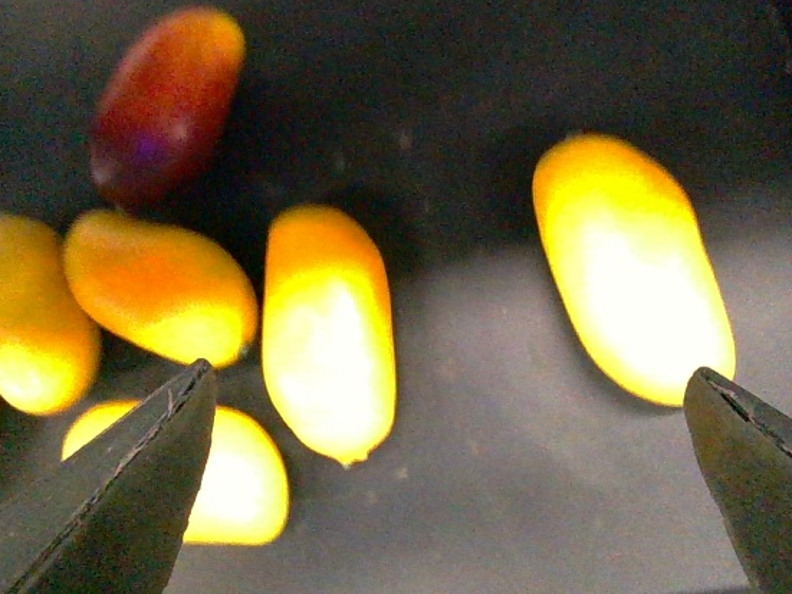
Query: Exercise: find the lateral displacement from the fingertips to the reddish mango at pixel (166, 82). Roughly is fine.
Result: 13 cm left
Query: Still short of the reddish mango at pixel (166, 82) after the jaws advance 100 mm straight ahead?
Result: yes
